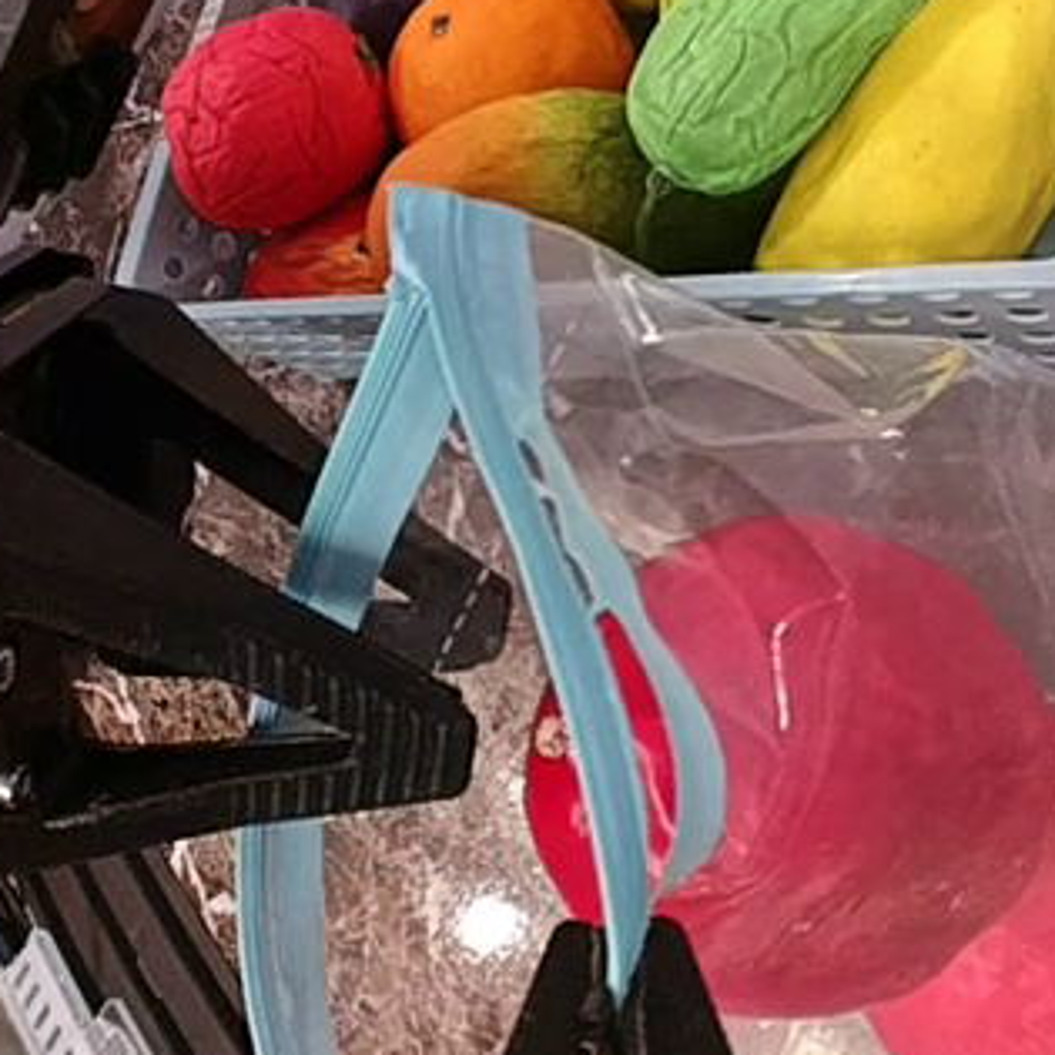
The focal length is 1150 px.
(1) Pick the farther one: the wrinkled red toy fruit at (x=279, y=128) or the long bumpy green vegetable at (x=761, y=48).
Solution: The wrinkled red toy fruit.
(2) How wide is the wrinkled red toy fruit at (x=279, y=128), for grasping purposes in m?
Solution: 0.064 meters wide.
